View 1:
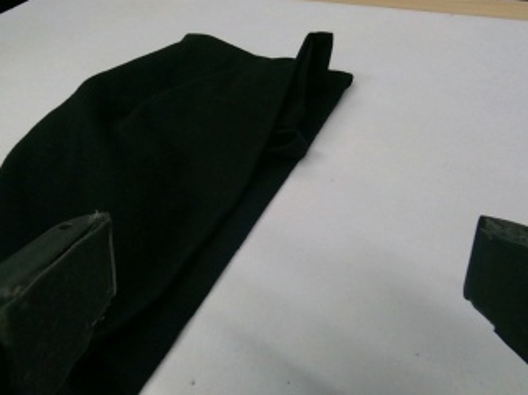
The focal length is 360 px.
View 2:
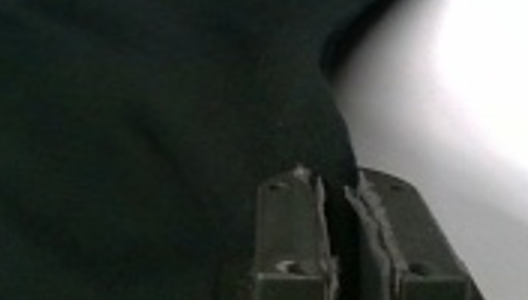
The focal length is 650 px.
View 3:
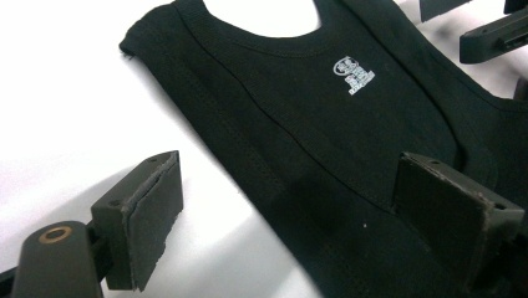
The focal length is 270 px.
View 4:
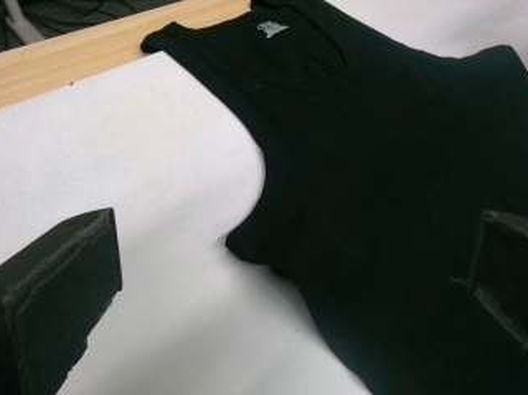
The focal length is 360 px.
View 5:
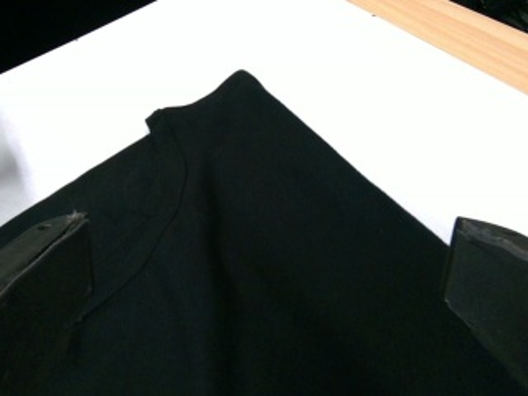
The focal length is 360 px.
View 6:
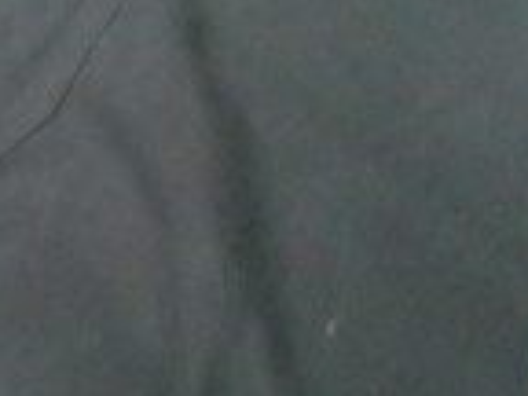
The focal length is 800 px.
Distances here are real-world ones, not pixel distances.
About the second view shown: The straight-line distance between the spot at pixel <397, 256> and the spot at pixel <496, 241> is 98 mm.
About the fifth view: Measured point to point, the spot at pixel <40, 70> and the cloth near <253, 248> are 320 mm apart.
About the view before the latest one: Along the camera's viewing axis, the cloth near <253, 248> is 229 mm out.
